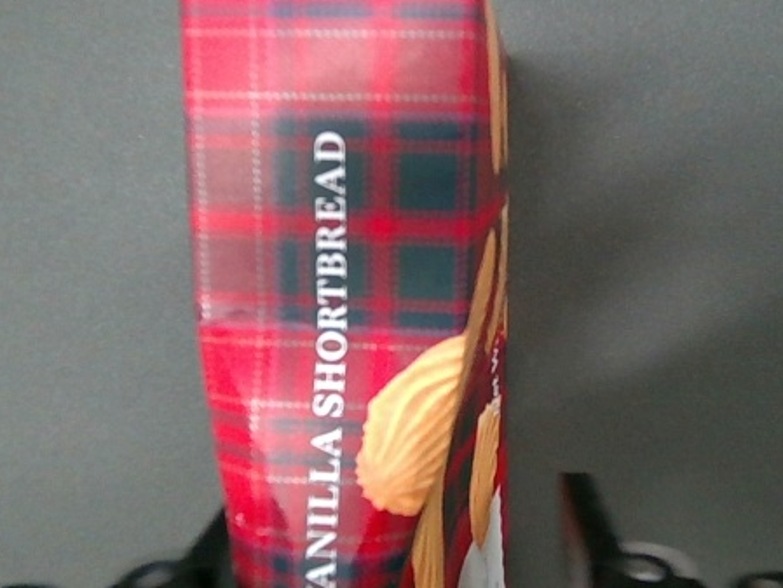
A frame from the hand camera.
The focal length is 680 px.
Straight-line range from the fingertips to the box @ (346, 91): 11.1 centimetres.
